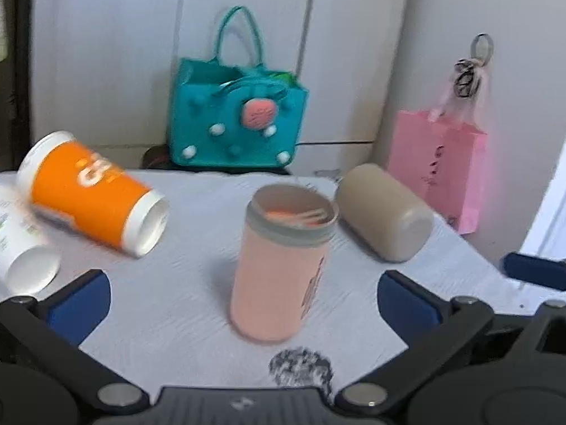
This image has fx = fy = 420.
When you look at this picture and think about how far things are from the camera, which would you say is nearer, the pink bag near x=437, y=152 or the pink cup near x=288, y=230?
Looks like the pink cup.
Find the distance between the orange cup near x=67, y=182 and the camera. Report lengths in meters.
About 0.363 meters.
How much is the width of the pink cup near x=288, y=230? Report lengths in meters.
0.057 meters
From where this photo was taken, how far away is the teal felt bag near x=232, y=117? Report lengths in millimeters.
913 millimeters or so.
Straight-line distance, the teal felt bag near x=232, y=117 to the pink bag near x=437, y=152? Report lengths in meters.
Around 0.558 meters, point to point.
